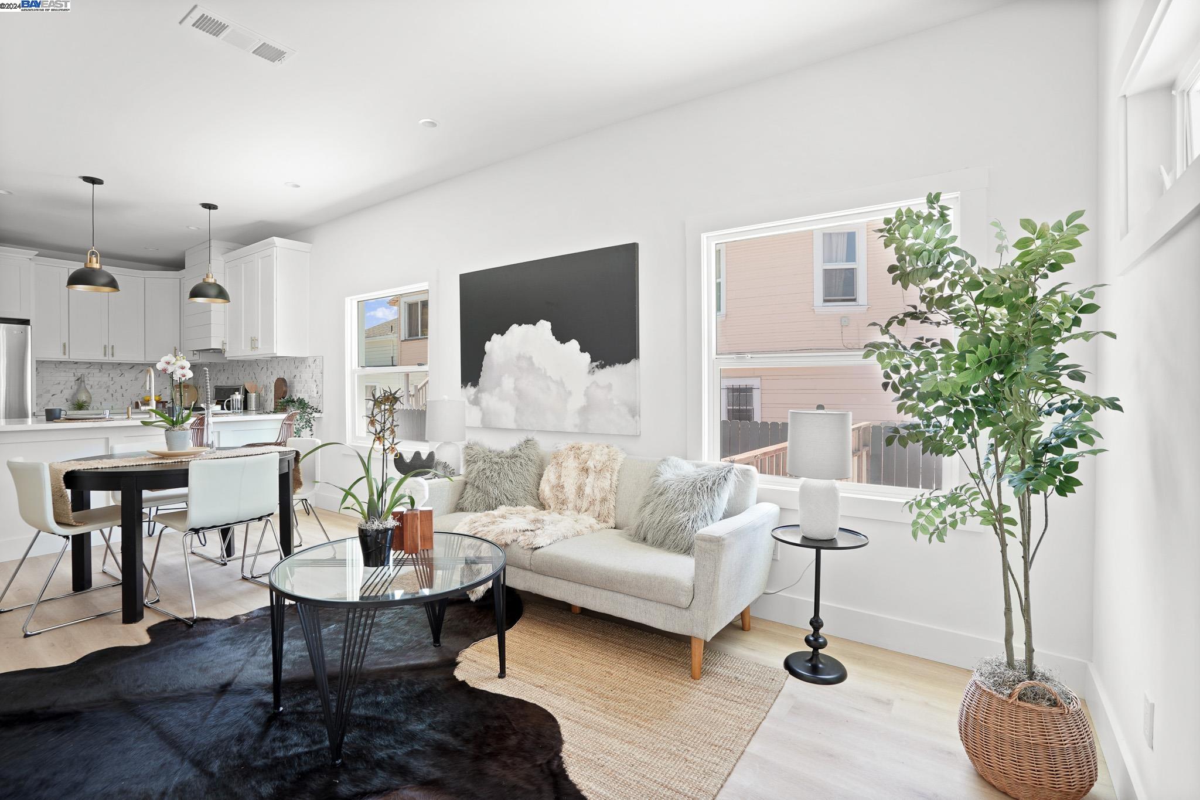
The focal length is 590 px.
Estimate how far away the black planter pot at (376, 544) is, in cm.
230.2
